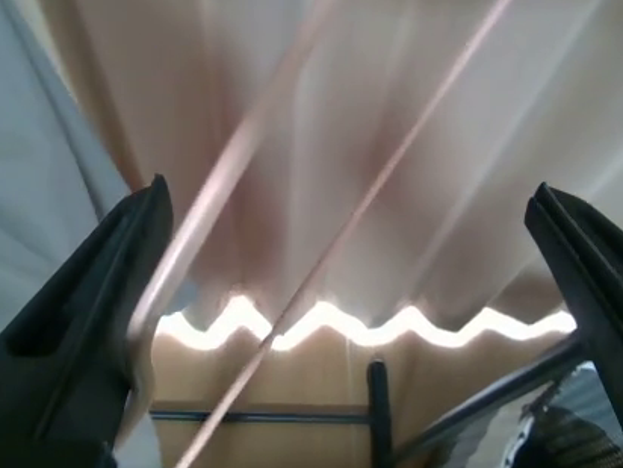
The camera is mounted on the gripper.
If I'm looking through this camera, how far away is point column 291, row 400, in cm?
Approx. 95.3 cm
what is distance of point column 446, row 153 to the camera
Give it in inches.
Approx. 21.7 in
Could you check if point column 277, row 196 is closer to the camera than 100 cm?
Yes
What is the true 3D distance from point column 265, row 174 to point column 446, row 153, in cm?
Approx. 20.7 cm
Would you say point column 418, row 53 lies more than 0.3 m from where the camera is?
Yes
